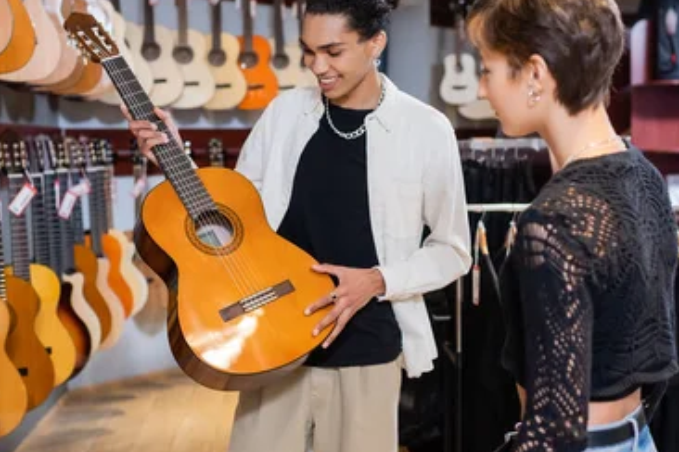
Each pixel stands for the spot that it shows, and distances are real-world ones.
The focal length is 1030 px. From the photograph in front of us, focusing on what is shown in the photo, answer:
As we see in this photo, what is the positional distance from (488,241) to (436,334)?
344 mm

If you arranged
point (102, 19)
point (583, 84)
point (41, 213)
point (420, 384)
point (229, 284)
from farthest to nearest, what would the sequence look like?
point (102, 19)
point (41, 213)
point (420, 384)
point (229, 284)
point (583, 84)

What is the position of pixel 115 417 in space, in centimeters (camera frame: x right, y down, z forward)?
(-109, 94, 502)

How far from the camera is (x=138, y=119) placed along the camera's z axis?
208cm

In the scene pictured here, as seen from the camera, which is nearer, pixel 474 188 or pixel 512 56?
pixel 512 56

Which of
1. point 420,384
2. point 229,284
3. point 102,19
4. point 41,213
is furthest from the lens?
point 102,19

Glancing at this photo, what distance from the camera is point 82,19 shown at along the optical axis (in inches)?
82.0

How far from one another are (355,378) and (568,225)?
994 mm

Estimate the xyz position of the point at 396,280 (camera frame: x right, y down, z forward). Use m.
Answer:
(0.11, 0.11, 2.01)

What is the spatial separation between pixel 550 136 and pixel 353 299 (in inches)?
32.5

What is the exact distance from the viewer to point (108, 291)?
15.1 ft

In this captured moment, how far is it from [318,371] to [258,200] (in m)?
0.37

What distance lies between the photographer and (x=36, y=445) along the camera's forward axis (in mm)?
4479

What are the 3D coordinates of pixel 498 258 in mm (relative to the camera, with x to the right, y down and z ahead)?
(466, 95, 3035)

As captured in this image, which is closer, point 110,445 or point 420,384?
point 420,384

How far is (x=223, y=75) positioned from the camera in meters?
5.94

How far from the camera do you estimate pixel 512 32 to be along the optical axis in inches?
46.6

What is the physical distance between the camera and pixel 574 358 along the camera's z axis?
1086mm

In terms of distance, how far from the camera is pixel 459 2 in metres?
8.26

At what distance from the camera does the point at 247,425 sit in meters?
2.04

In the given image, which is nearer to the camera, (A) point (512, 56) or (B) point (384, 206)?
(A) point (512, 56)

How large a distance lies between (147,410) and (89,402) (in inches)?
14.0

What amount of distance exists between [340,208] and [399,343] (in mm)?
299
